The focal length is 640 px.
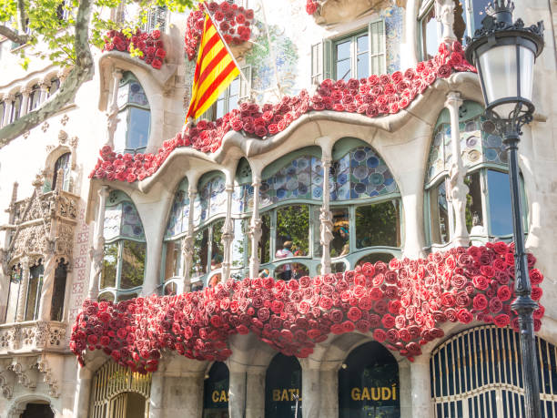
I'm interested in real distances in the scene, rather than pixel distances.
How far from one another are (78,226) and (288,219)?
8.54 metres

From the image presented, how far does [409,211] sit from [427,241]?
709 mm

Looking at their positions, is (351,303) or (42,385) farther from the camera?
(42,385)

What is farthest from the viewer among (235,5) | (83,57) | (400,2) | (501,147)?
(235,5)

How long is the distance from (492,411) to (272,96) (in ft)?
29.9

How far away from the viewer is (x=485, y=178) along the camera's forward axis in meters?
11.7

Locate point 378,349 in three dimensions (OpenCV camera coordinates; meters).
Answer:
(2.17, 3.05, 13.96)

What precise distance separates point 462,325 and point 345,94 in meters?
5.39

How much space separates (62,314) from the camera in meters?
19.3

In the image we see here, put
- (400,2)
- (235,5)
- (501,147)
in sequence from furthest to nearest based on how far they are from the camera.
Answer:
(235,5), (400,2), (501,147)

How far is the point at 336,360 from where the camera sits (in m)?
13.6

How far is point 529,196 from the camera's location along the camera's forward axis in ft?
37.4

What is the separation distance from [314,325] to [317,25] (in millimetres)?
7775

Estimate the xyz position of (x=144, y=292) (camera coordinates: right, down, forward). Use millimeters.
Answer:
(-3533, 2204, 16906)

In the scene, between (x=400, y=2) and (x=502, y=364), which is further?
(x=400, y=2)

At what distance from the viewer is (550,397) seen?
1062 centimetres

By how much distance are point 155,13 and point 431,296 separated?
13.3 m

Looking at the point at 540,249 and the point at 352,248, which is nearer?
the point at 540,249

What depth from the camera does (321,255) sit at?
1393cm

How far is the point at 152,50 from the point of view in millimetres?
18500

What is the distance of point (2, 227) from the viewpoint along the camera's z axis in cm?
2166

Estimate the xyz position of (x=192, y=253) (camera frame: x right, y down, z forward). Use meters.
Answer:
(-2.13, 1.10, 15.88)

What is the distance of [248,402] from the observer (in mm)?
14406
